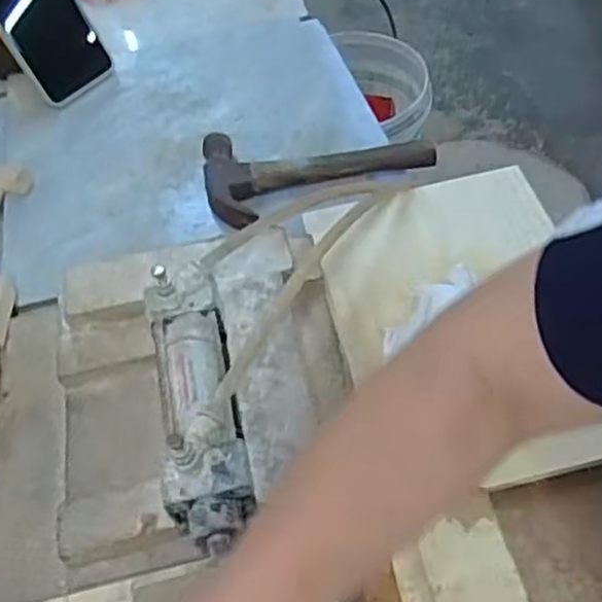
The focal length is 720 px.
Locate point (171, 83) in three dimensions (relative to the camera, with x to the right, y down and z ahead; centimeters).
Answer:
(-12.5, -21.0, 69.3)

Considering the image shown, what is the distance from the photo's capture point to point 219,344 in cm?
43.5

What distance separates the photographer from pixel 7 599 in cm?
41.1

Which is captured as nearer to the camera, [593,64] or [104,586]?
[104,586]

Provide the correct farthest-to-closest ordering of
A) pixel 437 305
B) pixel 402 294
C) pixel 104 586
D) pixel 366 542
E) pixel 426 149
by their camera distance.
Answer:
pixel 426 149 > pixel 402 294 > pixel 437 305 > pixel 104 586 > pixel 366 542

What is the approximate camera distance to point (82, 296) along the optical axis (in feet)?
1.55

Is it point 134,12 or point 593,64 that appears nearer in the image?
point 134,12

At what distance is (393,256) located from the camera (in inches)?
20.07

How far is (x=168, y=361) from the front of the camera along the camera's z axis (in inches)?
16.83

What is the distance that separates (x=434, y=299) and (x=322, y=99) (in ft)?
0.91

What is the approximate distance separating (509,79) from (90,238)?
4.534 feet

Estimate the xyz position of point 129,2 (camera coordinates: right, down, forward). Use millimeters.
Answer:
(-189, -329, 791)

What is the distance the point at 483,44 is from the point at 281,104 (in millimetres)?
1302

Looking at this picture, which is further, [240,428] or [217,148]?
[217,148]

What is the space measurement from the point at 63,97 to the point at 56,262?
0.641 feet

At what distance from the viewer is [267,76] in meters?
0.69

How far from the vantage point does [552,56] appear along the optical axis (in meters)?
1.75

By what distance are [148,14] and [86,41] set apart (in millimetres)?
122

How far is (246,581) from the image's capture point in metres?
0.27

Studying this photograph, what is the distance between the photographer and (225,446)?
0.38 m

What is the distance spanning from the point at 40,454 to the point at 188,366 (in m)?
0.12

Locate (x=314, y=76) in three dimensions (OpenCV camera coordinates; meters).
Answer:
(0.013, -0.211, 0.670)

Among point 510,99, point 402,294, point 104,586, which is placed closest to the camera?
point 104,586
